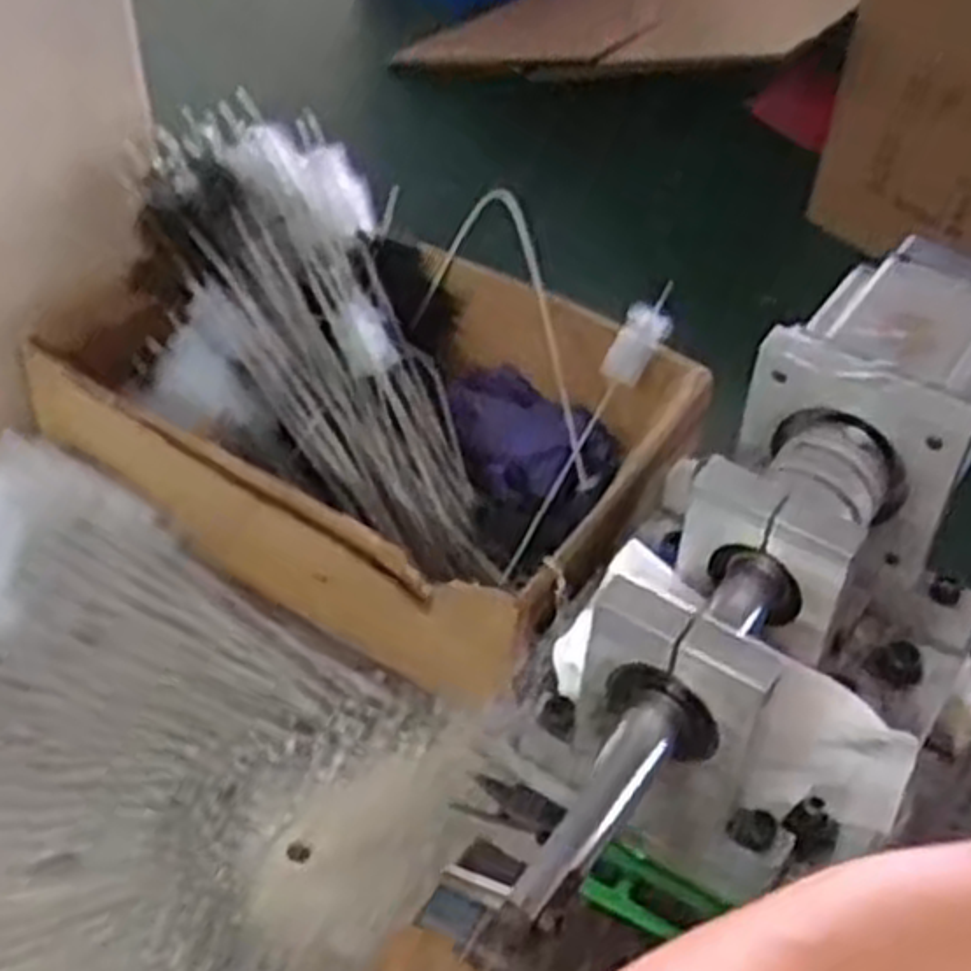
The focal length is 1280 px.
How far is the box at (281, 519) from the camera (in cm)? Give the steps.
Endpoints: (93, 289), (589, 576)
Actual size: about 27.6 cm
Apparent size = sqrt((589 - 93)^2 + (576 - 289)^2) = 573 px
Depth = focal length * actual size / apparent size = 1280 * 27.6 / 573 = 61.7 cm
